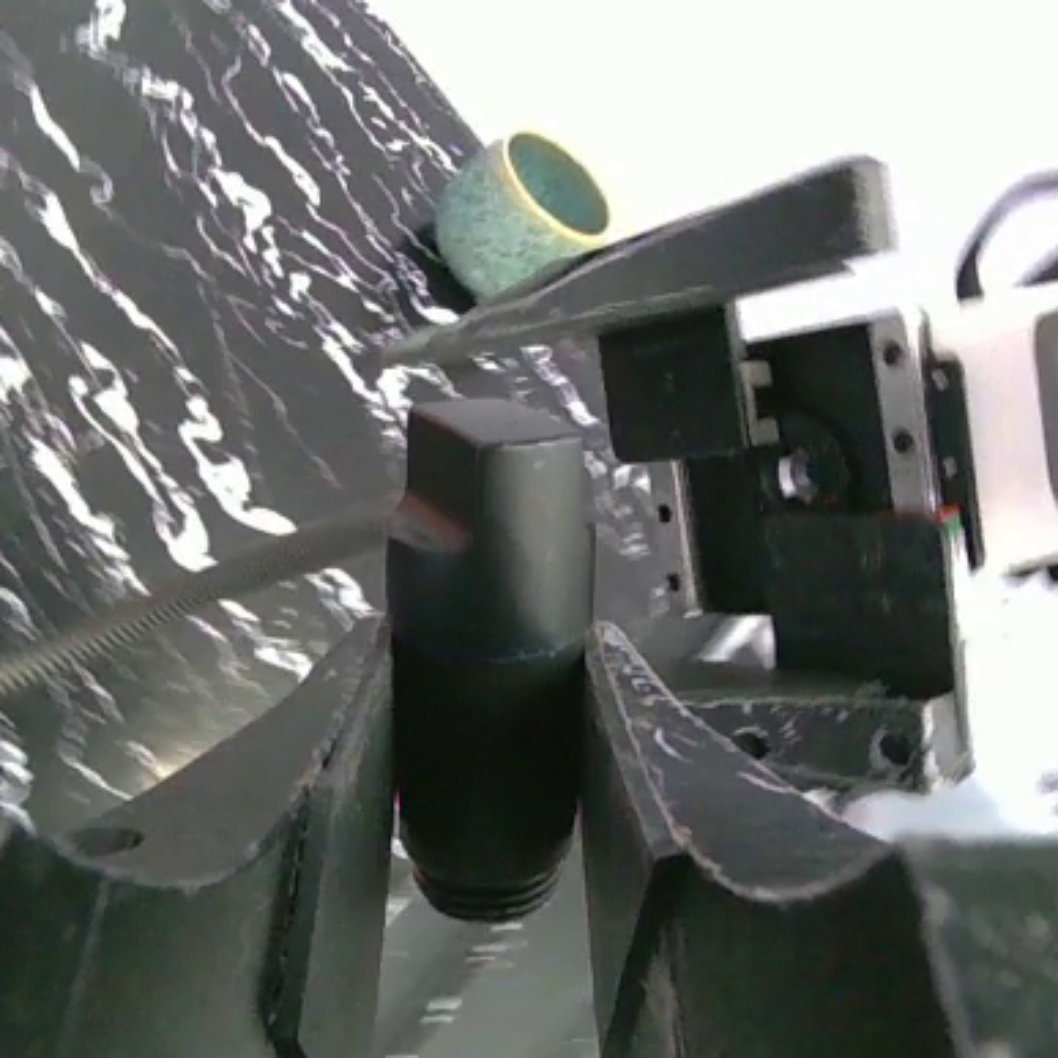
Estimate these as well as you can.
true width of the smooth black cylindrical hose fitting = 0.023 m
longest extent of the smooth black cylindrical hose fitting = 0.065 m
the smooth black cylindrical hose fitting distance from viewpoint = 0.119 m
